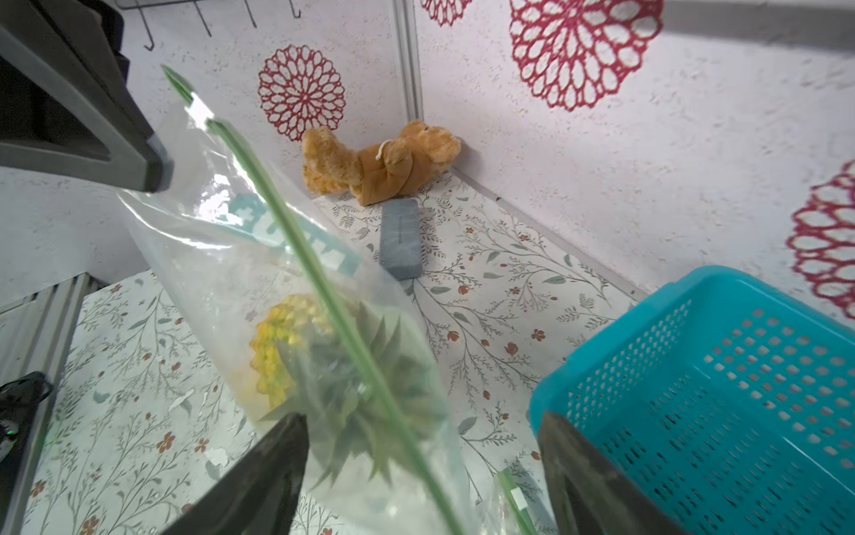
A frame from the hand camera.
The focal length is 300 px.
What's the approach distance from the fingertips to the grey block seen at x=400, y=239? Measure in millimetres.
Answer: 389 millimetres more.
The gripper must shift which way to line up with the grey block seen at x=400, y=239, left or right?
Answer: left
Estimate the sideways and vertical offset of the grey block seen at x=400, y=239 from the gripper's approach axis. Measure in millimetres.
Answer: You'd move 43 millimetres left and 98 millimetres down.
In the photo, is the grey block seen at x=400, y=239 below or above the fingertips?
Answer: In the photo, the grey block seen at x=400, y=239 is above the fingertips.
